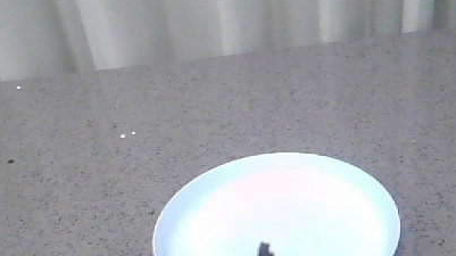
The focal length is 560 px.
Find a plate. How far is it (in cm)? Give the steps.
Location: (328, 219)
Opposite edges: (159, 220), (398, 240)
Apparent size = sqrt((398 - 159)^2 + (240 - 220)^2) = 240 px
Physical size: about 18.3 cm
Distance from the camera = focal length * physical size / apparent size = 560 * 18.3 / 240 = 42.7 cm
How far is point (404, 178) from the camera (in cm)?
47.8
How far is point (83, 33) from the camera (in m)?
0.725
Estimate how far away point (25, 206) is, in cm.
50.9
